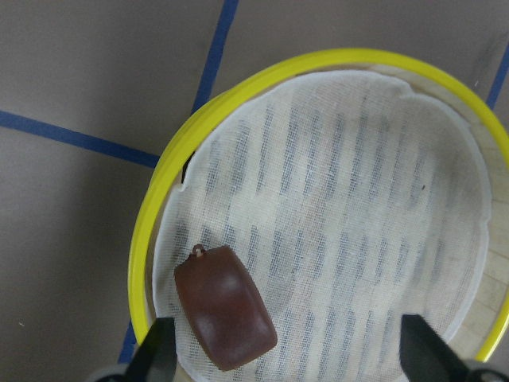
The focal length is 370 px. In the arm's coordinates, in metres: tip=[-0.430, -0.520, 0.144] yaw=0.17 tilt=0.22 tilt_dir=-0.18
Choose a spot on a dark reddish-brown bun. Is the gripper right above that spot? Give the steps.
Dark reddish-brown bun: at (224, 305)
Spot straight below the gripper: (257, 272)
Gap right in the image ≈ -0.024 m
Gap up in the image ≈ -0.002 m
Image right, in the arm's axes = (cos(yaw), sin(yaw)) = (cos(0.17), sin(0.17)) = (0.986, 0.169)
Image up, in the arm's axes = (-sin(yaw), cos(yaw)) = (-0.169, 0.986)
Move = gap right · image right + gap up · image up = -0.024 · (0.986, 0.169) + (-0.002) · (-0.169, 0.986) = (-0.023, -0.006) m
New position = tip + move = (-0.430, -0.520) + (-0.023, -0.006) = (-0.453, -0.526) m
Length of the move = √((-0.023)² + (-0.006)²) = 0.024 m
Lined up (within 0.02 m)? 0.024 ≥ 0.02, so no
